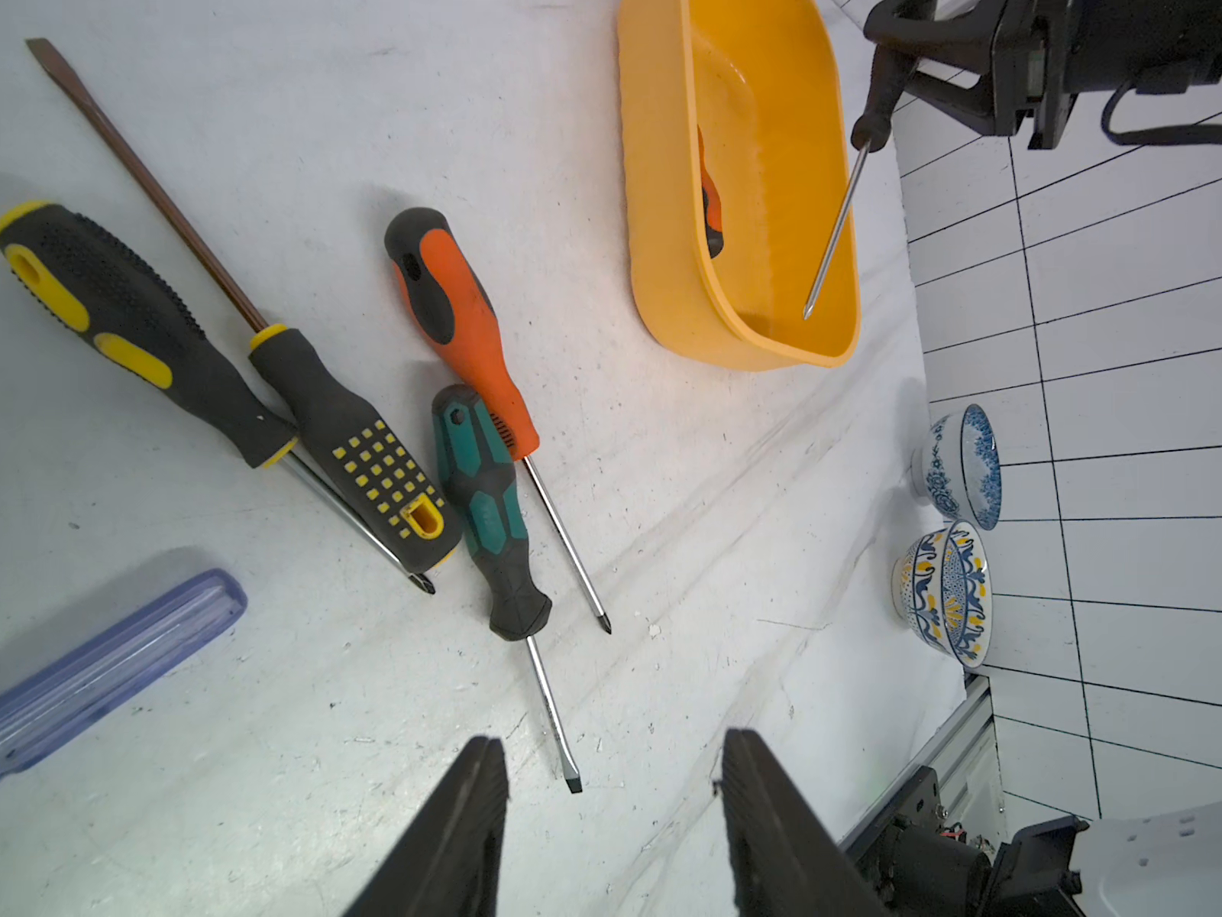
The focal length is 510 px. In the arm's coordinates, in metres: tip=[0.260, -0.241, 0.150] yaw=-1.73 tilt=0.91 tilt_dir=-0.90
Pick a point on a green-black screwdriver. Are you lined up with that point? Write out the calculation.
Green-black screwdriver: pixel (485, 509)
Where the gripper would land, going straight down: (366, 645)
Error right in the picture ≈ 0.034 m
Error up in the picture ≈ 0.048 m
Picture right, in the arm's axes = (cos(yaw), sin(yaw)) = (cos(-1.73), sin(-1.73)) = (-0.159, -0.987)
Picture up, in the arm's axes = (-sin(yaw), cos(yaw)) = (0.987, -0.159)
Move = error right × picture right + error up × picture up = 0.034 × (-0.159, -0.987) + 0.048 × (0.987, -0.159) = (0.042, -0.041) m
Target = tip + move = (0.260, -0.241) + (0.042, -0.041) = (0.302, -0.282) m
Distance to move = √(0.042² + (-0.041)²) = 0.059 m
Lined up (within 0.02 m)? 0.059 ≥ 0.02, so no
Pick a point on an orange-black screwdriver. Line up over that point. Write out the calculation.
Orange-black screwdriver: pixel (460, 319)
Where the gripper would land, going straight down: (366, 645)
Error right in the picture ≈ 0.019 m
Error up in the picture ≈ 0.116 m
Picture right, in the arm's axes = (cos(yaw), sin(yaw)) = (cos(-1.73), sin(-1.73)) = (-0.159, -0.987)
Picture up, in the arm's axes = (-sin(yaw), cos(yaw)) = (0.987, -0.159)
Move = error right × picture right + error up × picture up = 0.019 × (-0.159, -0.987) + 0.116 × (0.987, -0.159) = (0.111, -0.037) m
Target = tip + move = (0.260, -0.241) + (0.111, -0.037) = (0.371, -0.278) m
Distance to move = √(0.111² + (-0.037)²) = 0.117 m
Lined up to begin with (within 0.02 m)? 0.117 ≥ 0.02, so no
